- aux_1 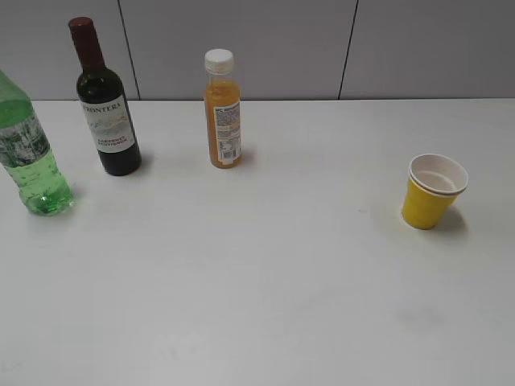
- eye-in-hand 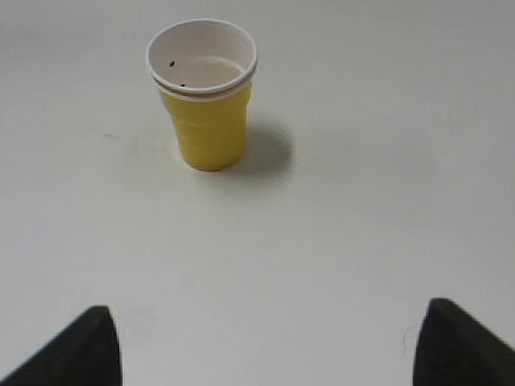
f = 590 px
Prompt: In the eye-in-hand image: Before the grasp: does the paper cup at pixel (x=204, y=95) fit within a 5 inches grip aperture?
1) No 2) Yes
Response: 2

